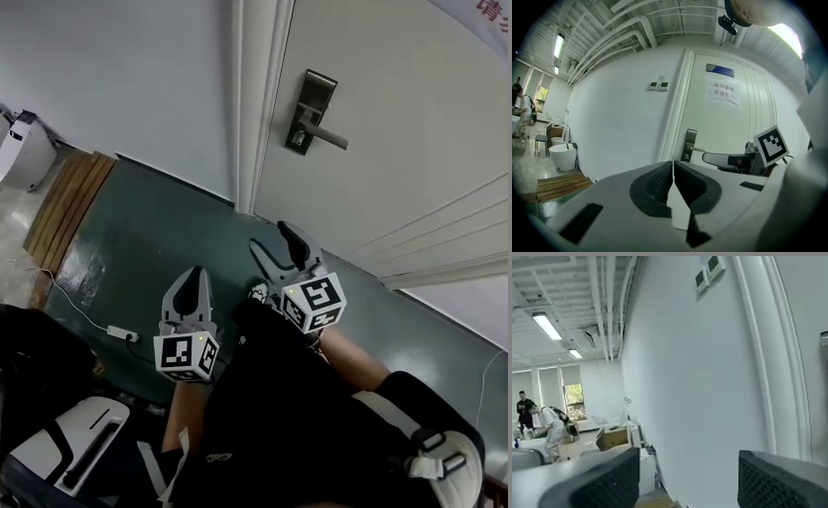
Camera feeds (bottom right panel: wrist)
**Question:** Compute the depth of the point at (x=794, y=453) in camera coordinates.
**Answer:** 0.367 metres.

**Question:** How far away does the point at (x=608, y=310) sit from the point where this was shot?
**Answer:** 2.334 metres.

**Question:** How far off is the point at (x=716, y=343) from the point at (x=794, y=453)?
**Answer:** 0.448 metres.

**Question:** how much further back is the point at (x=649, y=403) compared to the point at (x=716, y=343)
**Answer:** 1.425 metres.

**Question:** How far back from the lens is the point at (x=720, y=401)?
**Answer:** 0.683 metres.

